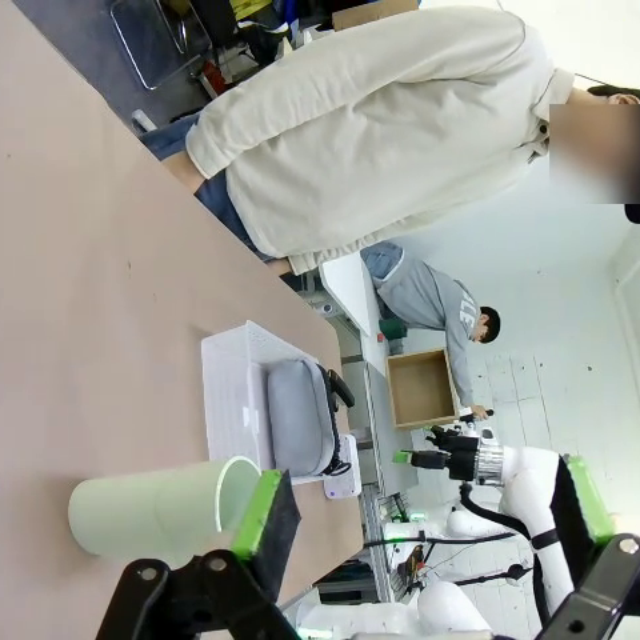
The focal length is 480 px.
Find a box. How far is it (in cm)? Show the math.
Pixel: (419, 376)
Endpoints: (415, 353), (427, 424)
Span in the image = √((427 − 415)² + (424 − 353)²) = 72 px
True span ≈ 35.8 cm
Distance = focal length × true span / span in the image = 480 × 35.8 / 72 = 238.7 cm
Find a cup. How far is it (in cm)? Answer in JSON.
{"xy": [167, 514], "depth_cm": 29.1}
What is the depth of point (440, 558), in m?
2.955
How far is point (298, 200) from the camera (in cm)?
78.1
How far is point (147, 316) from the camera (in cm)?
49.0
